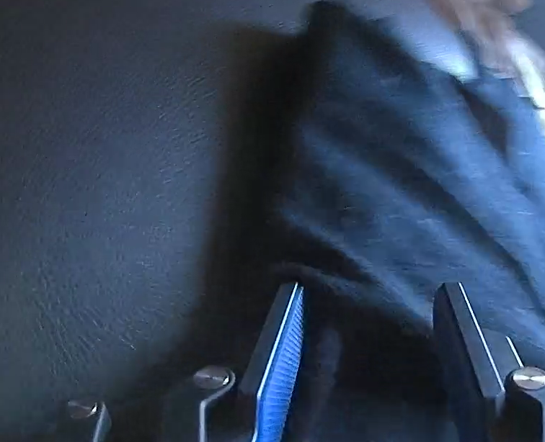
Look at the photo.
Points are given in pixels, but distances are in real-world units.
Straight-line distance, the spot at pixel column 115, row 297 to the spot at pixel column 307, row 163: 3.2 in.
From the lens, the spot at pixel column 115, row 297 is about 4.7 in away.
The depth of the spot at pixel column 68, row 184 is 4.8 in.
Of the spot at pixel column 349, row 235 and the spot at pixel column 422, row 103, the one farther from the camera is the spot at pixel column 422, row 103.
